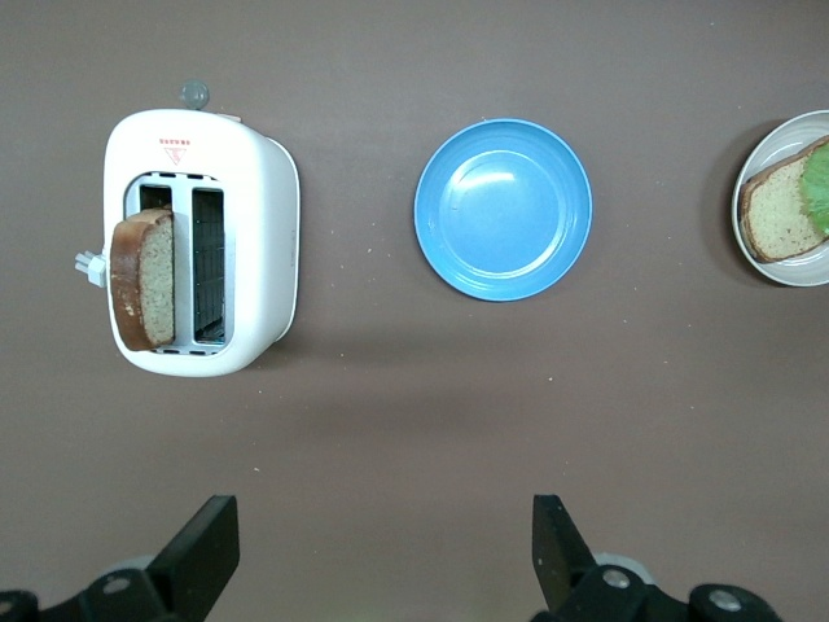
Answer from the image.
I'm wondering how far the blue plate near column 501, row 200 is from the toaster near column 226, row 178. approximately 11.9 inches
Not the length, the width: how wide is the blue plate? approximately 7.8 inches
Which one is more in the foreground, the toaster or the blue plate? the toaster
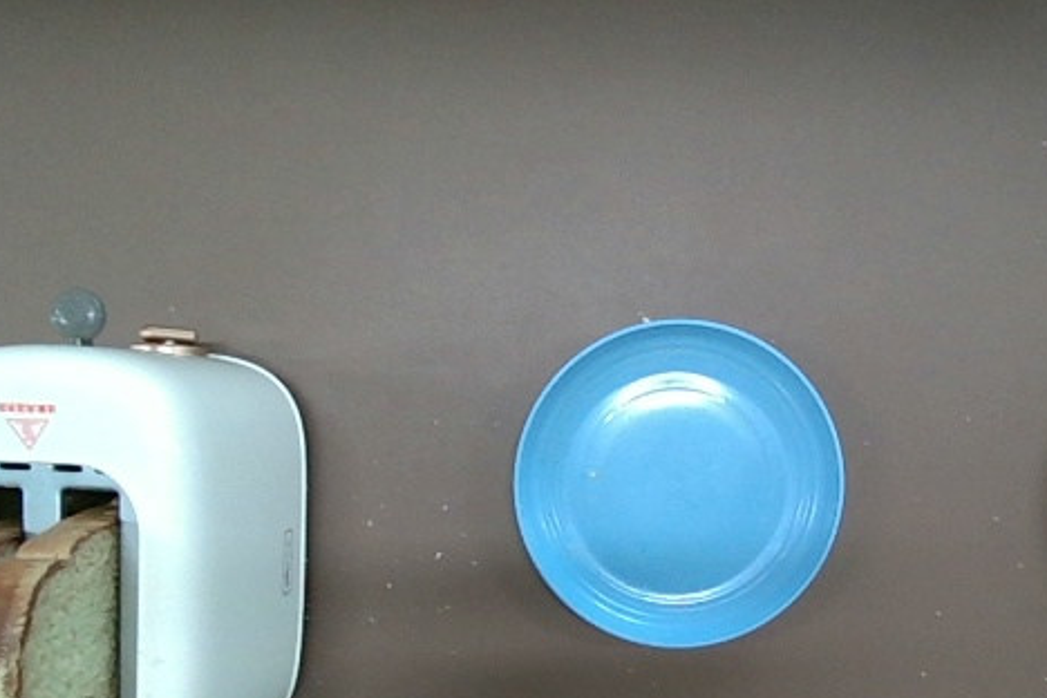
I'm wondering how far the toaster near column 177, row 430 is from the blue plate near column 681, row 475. approximately 11.1 inches
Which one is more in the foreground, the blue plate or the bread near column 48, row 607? the bread
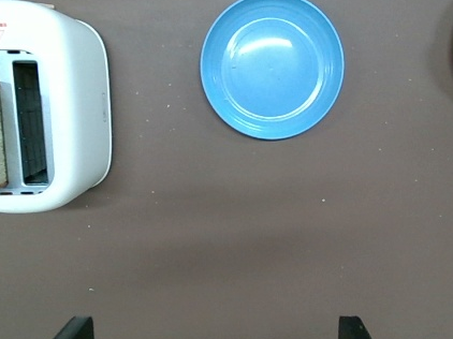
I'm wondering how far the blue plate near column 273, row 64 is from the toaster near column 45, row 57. approximately 11.7 inches
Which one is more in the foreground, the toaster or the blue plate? the toaster
